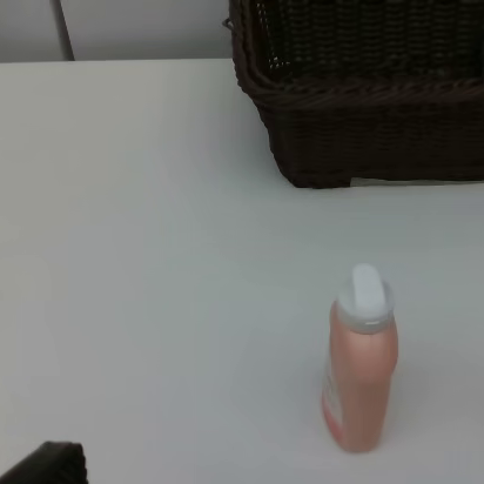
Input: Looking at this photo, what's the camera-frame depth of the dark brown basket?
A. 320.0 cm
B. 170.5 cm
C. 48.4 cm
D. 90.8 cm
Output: C
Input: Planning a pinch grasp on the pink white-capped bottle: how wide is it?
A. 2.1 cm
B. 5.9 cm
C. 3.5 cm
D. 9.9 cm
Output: C
